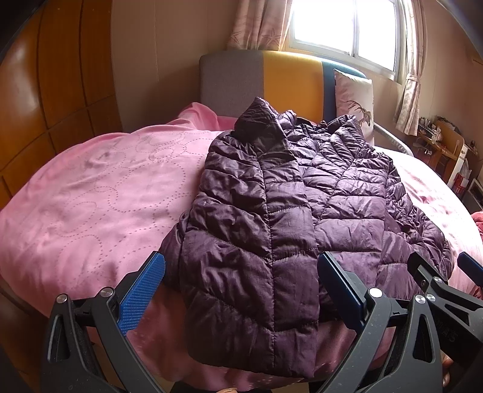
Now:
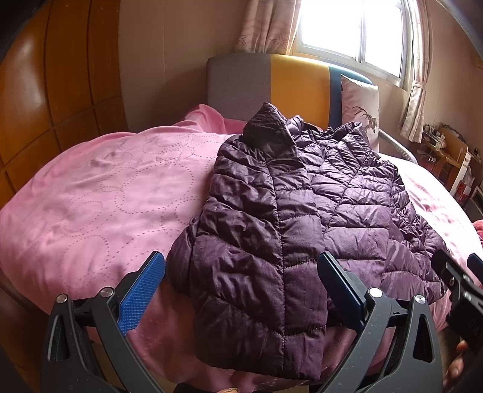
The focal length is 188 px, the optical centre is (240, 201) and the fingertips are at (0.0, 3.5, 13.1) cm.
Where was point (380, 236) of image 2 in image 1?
[375, 227]
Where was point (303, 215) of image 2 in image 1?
[293, 207]
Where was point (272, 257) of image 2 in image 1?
[260, 250]
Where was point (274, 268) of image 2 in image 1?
[263, 261]
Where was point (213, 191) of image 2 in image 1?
[203, 186]
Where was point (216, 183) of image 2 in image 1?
[206, 178]
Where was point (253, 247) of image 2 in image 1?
[242, 240]
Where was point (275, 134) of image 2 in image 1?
[266, 128]
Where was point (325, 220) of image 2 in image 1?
[317, 212]
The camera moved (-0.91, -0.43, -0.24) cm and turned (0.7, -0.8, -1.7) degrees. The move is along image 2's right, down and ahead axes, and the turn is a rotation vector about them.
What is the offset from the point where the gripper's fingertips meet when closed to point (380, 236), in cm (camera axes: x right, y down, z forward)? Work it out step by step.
In image 1: (375, 227)
Lens distortion: too large to triangulate
Depth ≈ 16.6 cm
Right of the camera ≈ 15.8 cm
Down from the camera ≈ 3.9 cm
Offset = (right, down, depth) - fingertips = (15.8, 3.9, 16.6) - (0.0, 3.5, 13.1) = (15.8, 0.4, 3.5) cm
Would closing now pinch that exact spot? no
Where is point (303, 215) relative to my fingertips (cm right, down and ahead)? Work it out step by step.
In image 1: (293, 207)
Lens distortion: small
Without the rotation = (293, 207) rotated by (-0.7, 0.8, 1.7) degrees = (296, 211)
Shift in x = 296 - 303 = -7 px, too small to triangulate
Depth ≈ 18.1 cm
Right of the camera ≈ 6.3 cm
Down from the camera ≈ 1.4 cm
Offset = (right, down, depth) - fingertips = (6.3, 1.4, 18.1) - (0.0, 3.5, 13.1) = (6.3, -2.1, 5.0) cm
Would closing now pinch that exact spot? no
